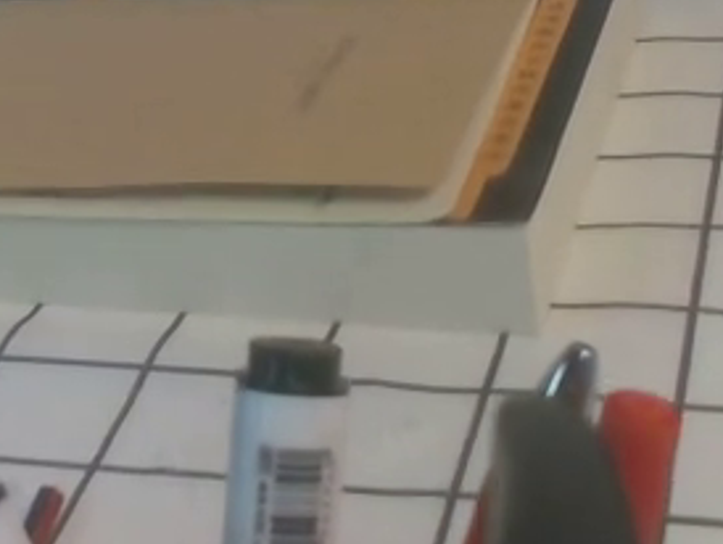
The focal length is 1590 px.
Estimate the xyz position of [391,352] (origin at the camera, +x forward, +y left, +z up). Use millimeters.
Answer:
(434, -8, -22)

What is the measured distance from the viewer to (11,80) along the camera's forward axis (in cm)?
51.7

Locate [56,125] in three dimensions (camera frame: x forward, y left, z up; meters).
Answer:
(0.481, 0.093, 0.045)

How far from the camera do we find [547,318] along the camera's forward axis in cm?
43.6

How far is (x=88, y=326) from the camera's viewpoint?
463mm

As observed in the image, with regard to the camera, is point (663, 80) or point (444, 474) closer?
point (444, 474)

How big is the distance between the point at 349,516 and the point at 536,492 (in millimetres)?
285

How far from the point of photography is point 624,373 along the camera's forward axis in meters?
0.41

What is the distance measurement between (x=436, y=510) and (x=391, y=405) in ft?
0.14

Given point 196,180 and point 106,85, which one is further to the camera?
point 106,85

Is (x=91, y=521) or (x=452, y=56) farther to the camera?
(x=452, y=56)

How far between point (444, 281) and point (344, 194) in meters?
0.04

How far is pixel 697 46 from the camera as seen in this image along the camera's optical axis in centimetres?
55.3

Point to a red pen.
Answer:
[634,452]

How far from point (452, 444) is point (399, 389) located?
2.7 centimetres

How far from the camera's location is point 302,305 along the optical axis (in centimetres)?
44.7

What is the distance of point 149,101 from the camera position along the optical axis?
48.6 cm

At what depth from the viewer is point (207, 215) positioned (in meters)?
0.44
